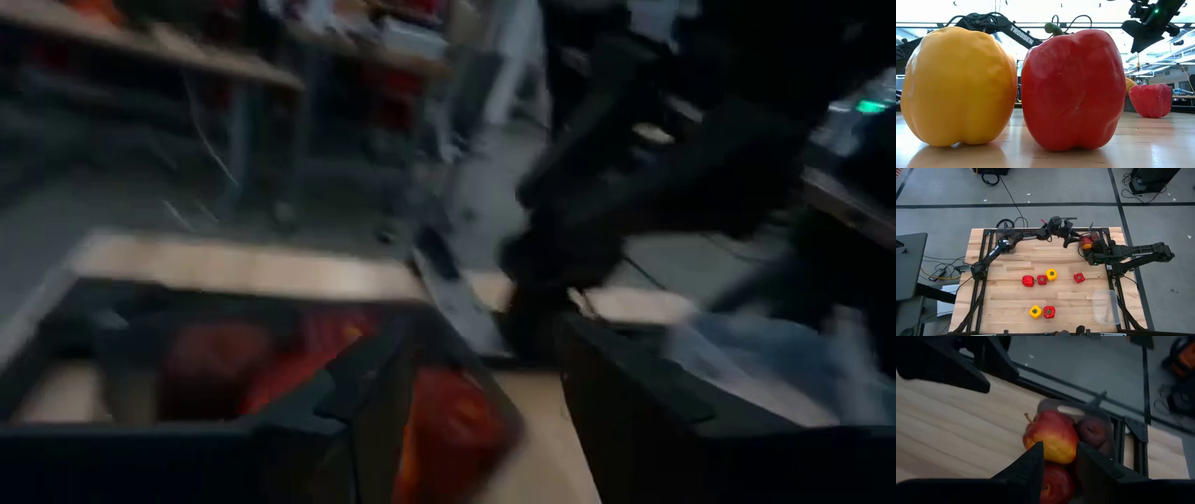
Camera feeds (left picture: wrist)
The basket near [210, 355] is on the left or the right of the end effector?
left
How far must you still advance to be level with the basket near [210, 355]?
3.5 inches
